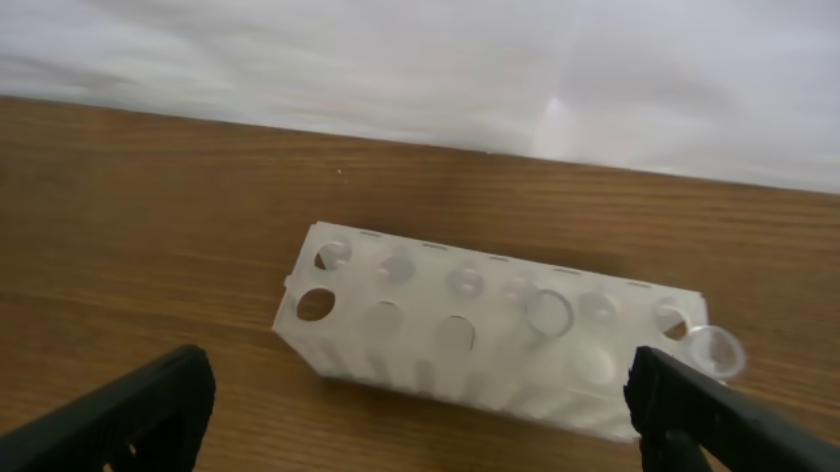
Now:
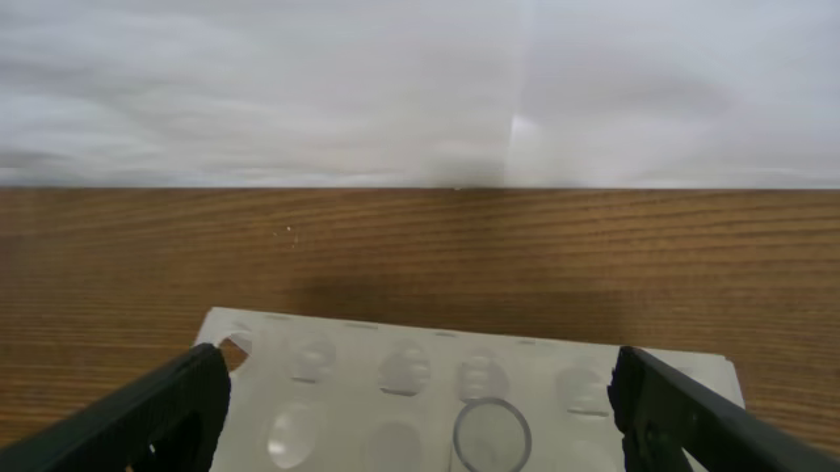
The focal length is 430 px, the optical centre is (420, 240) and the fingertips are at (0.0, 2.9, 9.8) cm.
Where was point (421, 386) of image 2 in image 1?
[476, 295]
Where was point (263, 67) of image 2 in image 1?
[347, 27]
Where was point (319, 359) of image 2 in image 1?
[401, 268]
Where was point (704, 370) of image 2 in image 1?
[683, 302]
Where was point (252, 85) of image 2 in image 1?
[333, 42]
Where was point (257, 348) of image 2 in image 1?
[354, 255]
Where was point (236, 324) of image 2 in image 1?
[337, 236]
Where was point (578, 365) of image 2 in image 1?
[595, 290]
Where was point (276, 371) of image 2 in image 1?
[368, 273]
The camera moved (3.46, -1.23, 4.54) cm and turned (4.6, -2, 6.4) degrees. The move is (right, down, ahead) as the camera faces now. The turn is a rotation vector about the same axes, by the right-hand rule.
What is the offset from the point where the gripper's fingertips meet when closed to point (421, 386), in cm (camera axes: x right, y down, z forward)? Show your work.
Match in image 1: (476, 295)
Lens distortion: small
Corrected for the turn = (476, 295) rotated by (-4.6, 2, -6.4) degrees = (500, 323)
Disparity in x = 500 − 421 = 79 px
Pixels from centre = 500 − 420 = 80 px
Depth = (focal length × move right − pixels from centre × move ahead) ÷ disparity = (430 × 3.46 − 80 × 4.54) ÷ 79 = (1487.8 − 363.2) ÷ 79 = 1124.6 ÷ 79 = 14.2 cm
Right of the camera = (x − centre x) × depth ÷ focal length = (421 − 420) × 14.2 ÷ 430 = 0.0 cm
Down from the camera = (y − centre y) × depth ÷ focal length = (386 − 240) × 14.2 ÷ 430 = 4.8 cm
From the fingertips = (right, down, depth) − fingertips = (0.0, 4.8, 14.2) − (0.0, 2.9, 9.8) = (0.0, 1.9, 4.4) cm
Between the fingers? no
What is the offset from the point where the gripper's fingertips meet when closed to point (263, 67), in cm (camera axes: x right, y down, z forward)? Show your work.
Match in image 1: (347, 27)
Lens distortion: small
Corrected for the turn = (347, 27) rotated by (-4.6, 2, -6.4) degrees = (344, 78)
Disparity in x = 344 − 263 = 81 px
Pixels from centre = 344 − 420 = -76 px
Depth = (focal length × move right − pixels from centre × move ahead) ÷ disparity = (430 × 3.46 − (-76) × 4.54) ÷ 81 = (1487.8 − (-345.04)) ÷ 81 = 1832.84 ÷ 81 = 22.6 cm
Right of the camera = (x − centre x) × depth ÷ focal length = (263 − 420) × 22.6 ÷ 430 = -8.3 cm
Down from the camera = (y − centre y) × depth ÷ focal length = (67 − 240) × 22.6 ÷ 430 = -9.1 cm
From the fingertips = (right, down, depth) − fingertips = (-8.3, -9.1, 22.6) − (0.0, 2.9, 9.8) = (-8.3, -12.0, 12.8) cm
Between the fingers? no
